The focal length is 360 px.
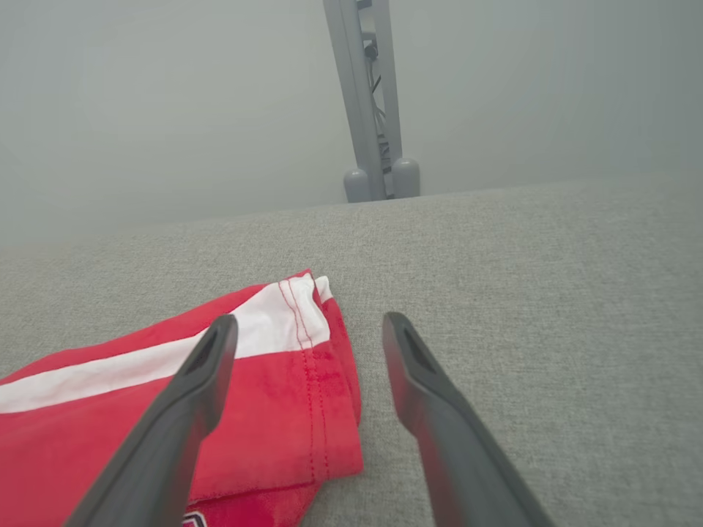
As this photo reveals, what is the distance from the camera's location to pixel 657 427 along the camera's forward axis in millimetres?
134

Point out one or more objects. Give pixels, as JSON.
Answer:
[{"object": "small logo", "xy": [195, 520]}]

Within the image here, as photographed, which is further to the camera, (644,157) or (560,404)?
(644,157)

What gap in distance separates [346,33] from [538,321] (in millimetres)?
410

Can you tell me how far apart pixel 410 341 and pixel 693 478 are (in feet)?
0.364

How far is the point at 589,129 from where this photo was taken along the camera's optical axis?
49.6 cm

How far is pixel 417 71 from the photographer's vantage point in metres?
0.470

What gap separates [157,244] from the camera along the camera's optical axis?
303 mm

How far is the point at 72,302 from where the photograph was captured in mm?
252

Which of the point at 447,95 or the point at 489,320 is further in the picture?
the point at 447,95

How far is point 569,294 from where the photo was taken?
7.28 inches

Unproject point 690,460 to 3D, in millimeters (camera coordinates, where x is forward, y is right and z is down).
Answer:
(124, 113, 66)

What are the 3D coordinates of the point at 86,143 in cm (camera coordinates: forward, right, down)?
(56.5, -44.3, -20.4)

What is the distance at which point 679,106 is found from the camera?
1.518 ft

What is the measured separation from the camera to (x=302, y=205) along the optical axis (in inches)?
24.22

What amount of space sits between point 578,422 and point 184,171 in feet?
2.030

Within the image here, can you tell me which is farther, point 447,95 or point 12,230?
point 12,230

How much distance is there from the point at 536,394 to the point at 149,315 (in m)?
0.221
